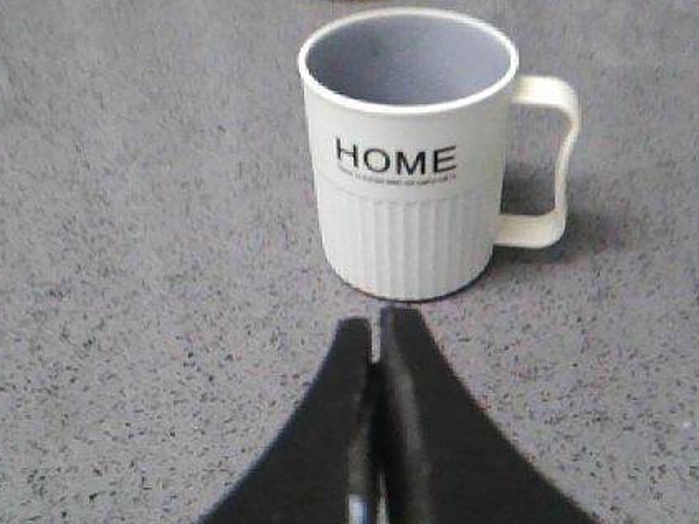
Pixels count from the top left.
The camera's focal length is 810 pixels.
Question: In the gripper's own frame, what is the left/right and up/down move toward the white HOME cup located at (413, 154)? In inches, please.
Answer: Move the gripper 0.5 in right and 1.0 in down.

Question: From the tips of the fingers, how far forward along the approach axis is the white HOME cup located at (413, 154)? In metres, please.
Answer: Roughly 0.158 m ahead of the tips.

